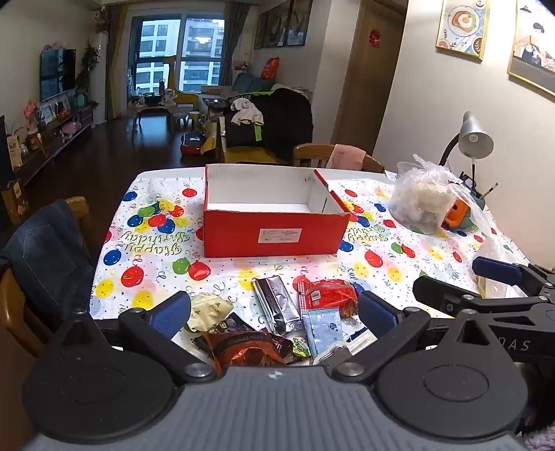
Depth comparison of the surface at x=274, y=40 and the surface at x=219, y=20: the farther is the surface at x=219, y=20.
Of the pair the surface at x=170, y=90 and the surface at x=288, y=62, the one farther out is the surface at x=170, y=90.
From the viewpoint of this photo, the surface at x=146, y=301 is 1.3 feet away.
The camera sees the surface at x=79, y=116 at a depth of 9.1 feet.
